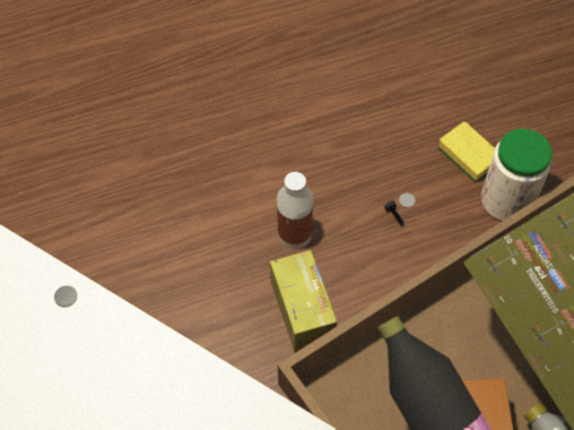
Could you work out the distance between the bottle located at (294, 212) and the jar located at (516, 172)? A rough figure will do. Looks like 32 cm.
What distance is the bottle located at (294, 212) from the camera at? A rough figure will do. It's roughly 145 cm from the lens.
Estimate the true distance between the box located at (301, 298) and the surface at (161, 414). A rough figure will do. I'd say 51 cm.
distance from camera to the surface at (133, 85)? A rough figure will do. That's 170 cm.
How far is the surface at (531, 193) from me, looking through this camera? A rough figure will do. Close to 149 cm.
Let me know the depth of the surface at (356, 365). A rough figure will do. It's 144 cm away.
